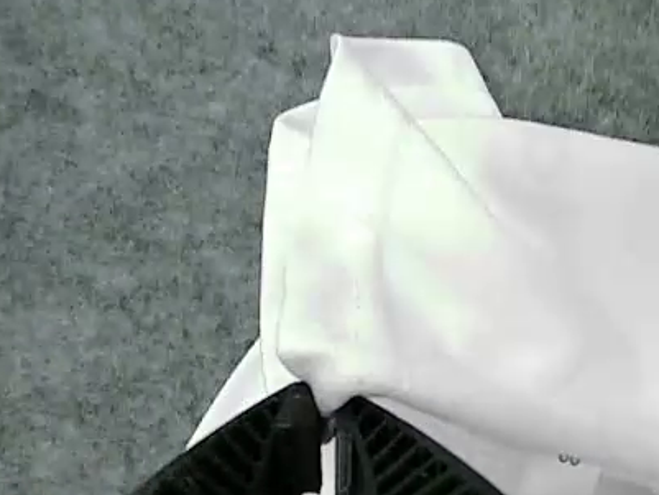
farther one between the spot at pixel (86,347) and the spot at pixel (301,357): spot at pixel (86,347)
the spot at pixel (10,344) depth (from camera) (inches): 7.4
the spot at pixel (234,64) distance from viewpoint (inches): 7.6
real distance the spot at pixel (234,122) to the spot at pixel (86,347) (inches): 2.7
the spot at pixel (96,13) camera depth (inches): 7.5
the spot at pixel (234,122) camera distance (inches): 7.6
distance from the spot at pixel (472,15) to the spot at pixel (301,357) (inches): 4.2
